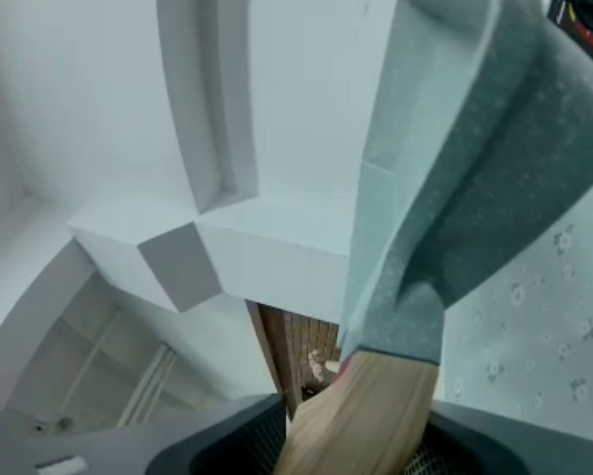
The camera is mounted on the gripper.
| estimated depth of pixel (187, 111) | 0.63 metres |
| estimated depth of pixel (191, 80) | 0.61 metres |
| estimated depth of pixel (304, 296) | 0.85 metres |
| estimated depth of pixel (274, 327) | 1.53 metres |
